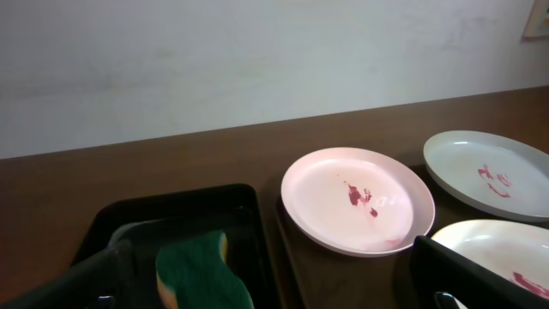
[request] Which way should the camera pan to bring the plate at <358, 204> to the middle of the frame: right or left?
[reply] right
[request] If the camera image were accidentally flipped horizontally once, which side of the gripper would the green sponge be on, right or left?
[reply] right
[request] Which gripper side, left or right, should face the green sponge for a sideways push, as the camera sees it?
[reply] left
